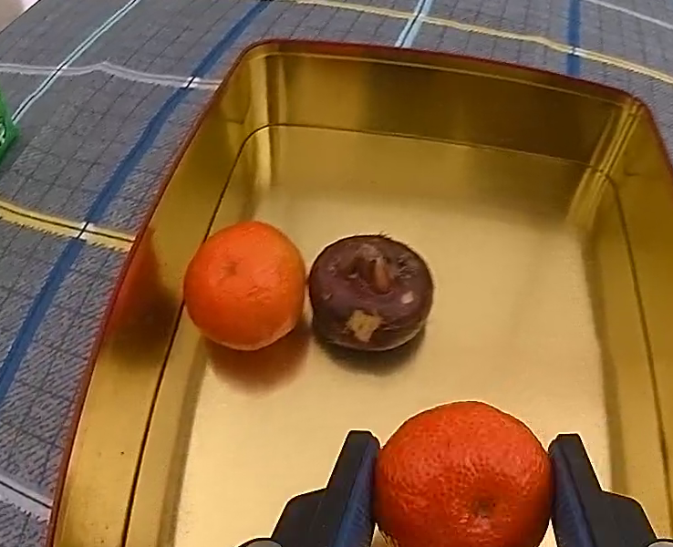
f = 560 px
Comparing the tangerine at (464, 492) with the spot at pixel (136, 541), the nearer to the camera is the tangerine at (464, 492).
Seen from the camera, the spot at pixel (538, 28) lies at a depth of 13.1 inches.
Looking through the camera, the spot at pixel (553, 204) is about 9.2 inches away.
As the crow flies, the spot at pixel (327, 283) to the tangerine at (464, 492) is 3.8 inches.
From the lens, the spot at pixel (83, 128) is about 10.6 inches away.
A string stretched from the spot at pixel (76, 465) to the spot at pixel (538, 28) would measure 14.0 inches.
